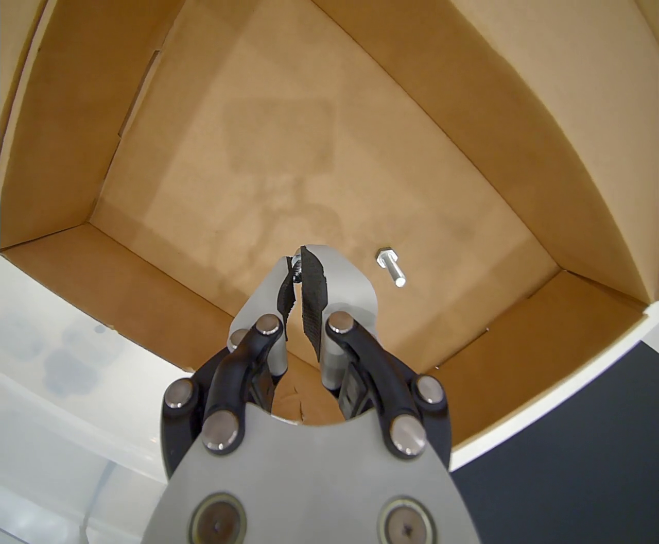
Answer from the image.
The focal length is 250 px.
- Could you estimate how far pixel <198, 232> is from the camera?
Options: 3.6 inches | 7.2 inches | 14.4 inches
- 7.2 inches
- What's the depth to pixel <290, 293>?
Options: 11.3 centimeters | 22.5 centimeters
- 11.3 centimeters
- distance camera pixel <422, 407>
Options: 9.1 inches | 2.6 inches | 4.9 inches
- 2.6 inches
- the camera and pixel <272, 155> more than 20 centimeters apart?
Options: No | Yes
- No
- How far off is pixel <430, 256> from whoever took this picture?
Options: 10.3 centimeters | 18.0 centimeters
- 18.0 centimeters
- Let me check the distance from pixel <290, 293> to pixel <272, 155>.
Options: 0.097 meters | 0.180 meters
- 0.097 meters
